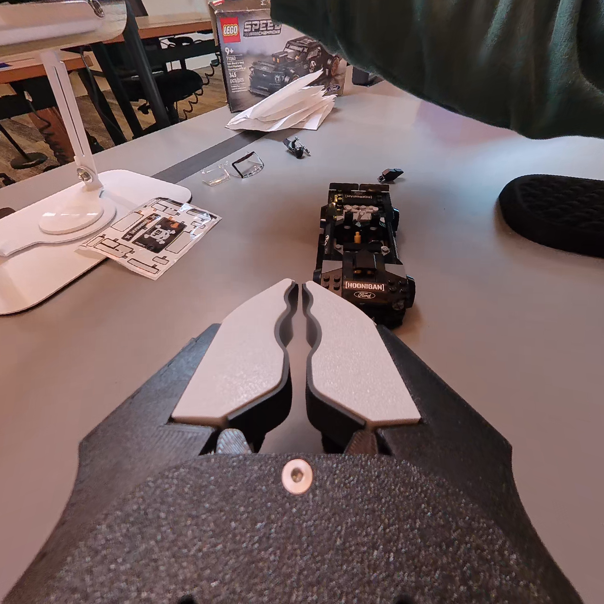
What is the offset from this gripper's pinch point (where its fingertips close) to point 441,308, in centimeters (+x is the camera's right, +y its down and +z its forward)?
(11.6, 1.4, 6.5)

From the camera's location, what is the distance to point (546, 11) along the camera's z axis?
16.1cm

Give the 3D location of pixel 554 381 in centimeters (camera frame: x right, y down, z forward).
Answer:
(16.8, 5.3, 16.9)

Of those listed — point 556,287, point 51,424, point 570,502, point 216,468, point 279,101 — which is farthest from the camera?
point 279,101

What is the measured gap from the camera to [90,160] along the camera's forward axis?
12.13 inches

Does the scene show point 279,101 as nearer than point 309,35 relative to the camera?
No

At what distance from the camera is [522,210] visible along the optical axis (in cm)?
26.1

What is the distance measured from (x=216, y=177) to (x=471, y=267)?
1.102ft

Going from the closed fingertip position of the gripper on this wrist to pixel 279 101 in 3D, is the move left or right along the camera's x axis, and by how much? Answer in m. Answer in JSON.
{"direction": "left", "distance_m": 0.036}

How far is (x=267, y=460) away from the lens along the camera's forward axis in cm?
5.1

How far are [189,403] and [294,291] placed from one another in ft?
0.230

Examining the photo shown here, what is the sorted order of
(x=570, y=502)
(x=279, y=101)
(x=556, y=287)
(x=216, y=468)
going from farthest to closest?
(x=279, y=101) → (x=556, y=287) → (x=570, y=502) → (x=216, y=468)

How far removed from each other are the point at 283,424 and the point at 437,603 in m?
0.128

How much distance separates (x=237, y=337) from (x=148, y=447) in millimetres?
39

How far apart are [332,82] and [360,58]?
16.45 inches

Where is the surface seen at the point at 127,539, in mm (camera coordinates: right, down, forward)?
(-28, 38, 41)

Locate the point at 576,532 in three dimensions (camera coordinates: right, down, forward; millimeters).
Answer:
(133, 111, 123)

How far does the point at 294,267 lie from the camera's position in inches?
9.50

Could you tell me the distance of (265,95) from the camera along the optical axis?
20.92 inches

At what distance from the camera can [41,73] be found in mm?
1005

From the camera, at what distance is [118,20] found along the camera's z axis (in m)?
0.239

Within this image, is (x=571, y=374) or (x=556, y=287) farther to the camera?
(x=556, y=287)

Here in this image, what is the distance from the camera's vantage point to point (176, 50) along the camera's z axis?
1471 mm

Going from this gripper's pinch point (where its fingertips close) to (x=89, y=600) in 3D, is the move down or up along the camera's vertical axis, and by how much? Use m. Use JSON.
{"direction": "down", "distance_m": 0.051}

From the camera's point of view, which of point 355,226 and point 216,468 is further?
point 355,226

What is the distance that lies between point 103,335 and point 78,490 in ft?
0.606

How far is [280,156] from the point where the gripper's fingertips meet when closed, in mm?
335
